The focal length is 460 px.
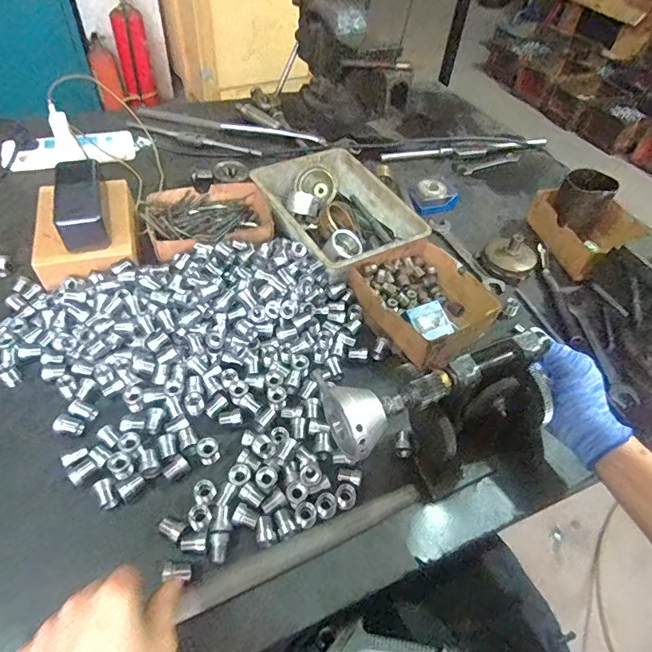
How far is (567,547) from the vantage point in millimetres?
1017

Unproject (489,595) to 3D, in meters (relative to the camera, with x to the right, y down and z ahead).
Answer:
(0.181, 0.299, 0.506)

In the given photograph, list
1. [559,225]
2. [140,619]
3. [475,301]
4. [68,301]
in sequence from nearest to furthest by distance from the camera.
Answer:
[140,619], [68,301], [475,301], [559,225]

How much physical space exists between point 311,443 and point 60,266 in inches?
15.53

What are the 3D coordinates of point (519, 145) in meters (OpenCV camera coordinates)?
(0.405, -0.378, 0.955)

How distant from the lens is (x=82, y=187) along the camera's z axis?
23.55 inches

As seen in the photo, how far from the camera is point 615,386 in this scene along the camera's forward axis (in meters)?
0.576

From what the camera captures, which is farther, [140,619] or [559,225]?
[559,225]

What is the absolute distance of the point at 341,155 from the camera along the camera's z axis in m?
0.763

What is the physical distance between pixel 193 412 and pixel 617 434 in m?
0.421

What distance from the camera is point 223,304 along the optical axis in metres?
0.540

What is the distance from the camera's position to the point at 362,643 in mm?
487

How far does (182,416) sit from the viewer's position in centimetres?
48.3

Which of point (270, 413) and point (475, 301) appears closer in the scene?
point (270, 413)

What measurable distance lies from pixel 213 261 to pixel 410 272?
27.6cm

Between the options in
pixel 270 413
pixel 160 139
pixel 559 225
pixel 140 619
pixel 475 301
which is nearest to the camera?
pixel 140 619

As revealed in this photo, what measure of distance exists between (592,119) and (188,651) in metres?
2.785

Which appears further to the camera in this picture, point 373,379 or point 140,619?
point 373,379

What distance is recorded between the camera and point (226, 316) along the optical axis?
1.800ft

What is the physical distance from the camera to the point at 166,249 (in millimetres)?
608

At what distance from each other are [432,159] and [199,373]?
2.131ft

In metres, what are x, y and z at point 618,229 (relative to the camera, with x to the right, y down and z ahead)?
(0.486, -0.161, 0.759)

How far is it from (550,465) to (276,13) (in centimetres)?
216.2
